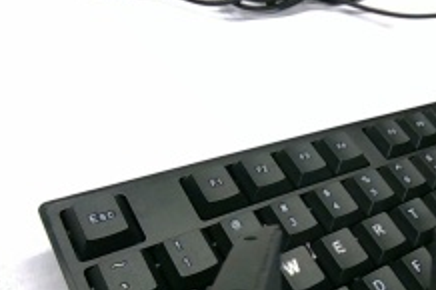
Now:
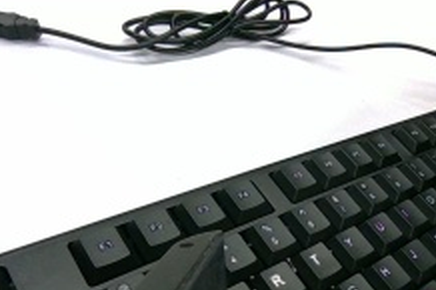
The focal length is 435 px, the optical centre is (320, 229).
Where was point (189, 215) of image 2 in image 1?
[291, 160]
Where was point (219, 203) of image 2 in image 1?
[319, 151]
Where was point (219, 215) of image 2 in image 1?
[319, 163]
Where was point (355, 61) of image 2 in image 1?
[431, 30]
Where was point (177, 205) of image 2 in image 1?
[279, 150]
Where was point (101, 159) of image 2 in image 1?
[195, 107]
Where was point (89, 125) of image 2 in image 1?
[182, 74]
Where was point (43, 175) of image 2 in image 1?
[143, 118]
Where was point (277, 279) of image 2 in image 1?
[378, 228]
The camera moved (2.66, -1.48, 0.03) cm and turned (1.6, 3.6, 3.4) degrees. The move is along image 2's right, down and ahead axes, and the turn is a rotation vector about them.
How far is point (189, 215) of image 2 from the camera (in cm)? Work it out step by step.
Match in image 1: (291, 160)
Lens distortion: small
With the camera's turn undone = (291, 160) rotated by (-1.6, -3.6, -3.4) degrees = (260, 175)
Disparity in x = 260 - 189 = 71 px
Pixels from centre = 260 - 320 = -60 px
Depth = (focal length · move right - pixels from centre · move ahead) / disparity = (435 · 2.66 - (-60) · 0.03) / 71 = (1157.1 - (-1.8)) / 71 = 1158.9 / 71 = 16.3 cm
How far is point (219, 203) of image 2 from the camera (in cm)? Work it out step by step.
Match in image 1: (319, 151)
Lens distortion: small
With the camera's turn undone = (319, 151) rotated by (-1.6, -3.6, -3.4) degrees = (287, 164)
Disparity in x = 287 - 219 = 68 px
Pixels from centre = 287 - 320 = -33 px
Depth = (focal length · move right - pixels from centre · move ahead) / disparity = (435 · 2.66 - (-33) · 0.03) / 68 = (1157.1 - (-0.99)) / 68 = 1158.09 / 68 = 17.0 cm
